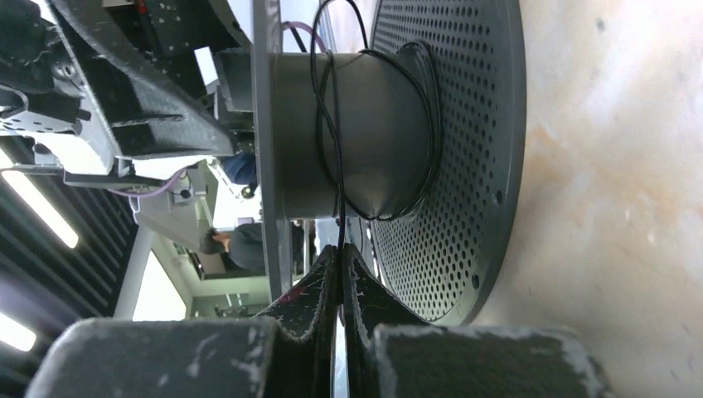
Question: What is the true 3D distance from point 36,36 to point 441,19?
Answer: They're about 0.274 m apart.

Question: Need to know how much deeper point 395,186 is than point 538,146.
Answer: Approximately 0.076 m.

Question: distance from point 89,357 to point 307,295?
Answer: About 0.061 m.

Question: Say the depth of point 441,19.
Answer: Around 0.133 m.

